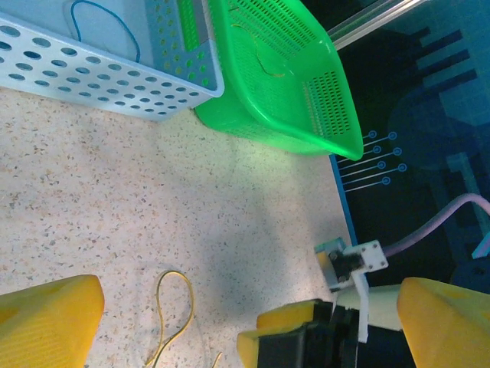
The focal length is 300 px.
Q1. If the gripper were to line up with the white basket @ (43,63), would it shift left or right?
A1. Left.

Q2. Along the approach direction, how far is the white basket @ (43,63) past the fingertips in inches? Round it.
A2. 5 inches.

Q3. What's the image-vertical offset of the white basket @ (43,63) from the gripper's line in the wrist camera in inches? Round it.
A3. Up 2 inches.

